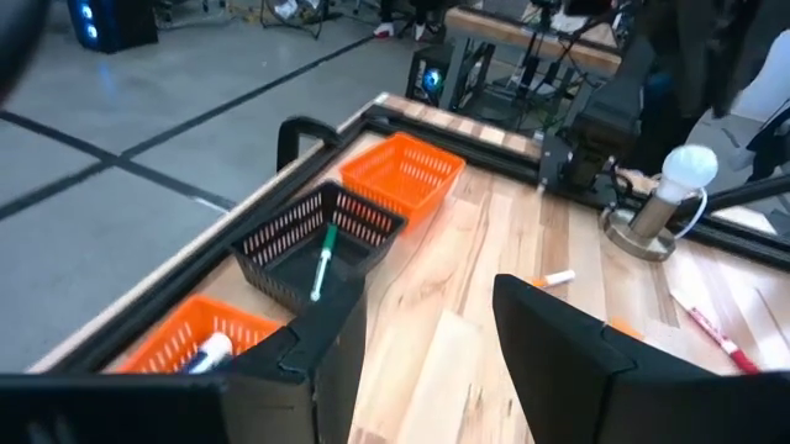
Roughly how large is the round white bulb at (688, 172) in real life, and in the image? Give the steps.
Actual size ≈ 7.1 cm
Endpoints: (681, 200), (696, 145)
Size in the image = √((696 − 681)² + (200 − 145)²) = 57 px
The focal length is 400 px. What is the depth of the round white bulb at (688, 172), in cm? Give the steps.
Distance from the camera = focal length × actual size / size in the image = 400 × 7.1 / 57 = 49.8 cm
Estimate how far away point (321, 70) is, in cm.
327.2
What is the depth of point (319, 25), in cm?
401.3
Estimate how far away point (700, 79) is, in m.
0.247
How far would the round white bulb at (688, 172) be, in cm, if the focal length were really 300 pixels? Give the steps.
Distance from the camera = focal length × actual size / size in the image = 300 × 7.1 / 57 = 37.4 cm
